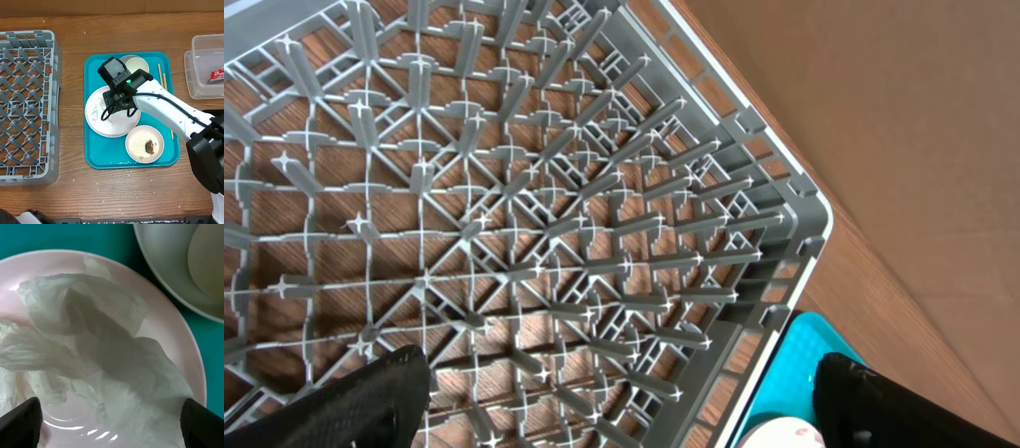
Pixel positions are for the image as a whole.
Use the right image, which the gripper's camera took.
1. How far should I advance the hand so its fingertips are level with the grey rack at (596, 187)?
~300 millimetres
2. How far do I need to slide sideways to line up with the grey rack at (596, 187)?
26 millimetres to the left
